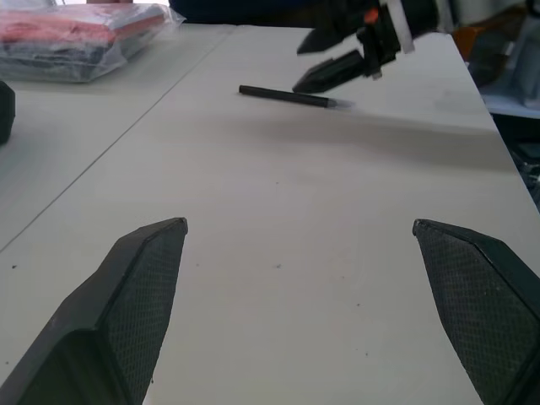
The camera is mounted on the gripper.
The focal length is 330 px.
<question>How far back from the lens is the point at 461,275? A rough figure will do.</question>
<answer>The point at 461,275 sits about 0.08 meters away.</answer>
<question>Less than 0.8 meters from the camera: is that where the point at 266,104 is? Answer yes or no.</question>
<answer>yes</answer>
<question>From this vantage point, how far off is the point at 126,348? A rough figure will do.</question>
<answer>About 0.06 meters from the camera.</answer>
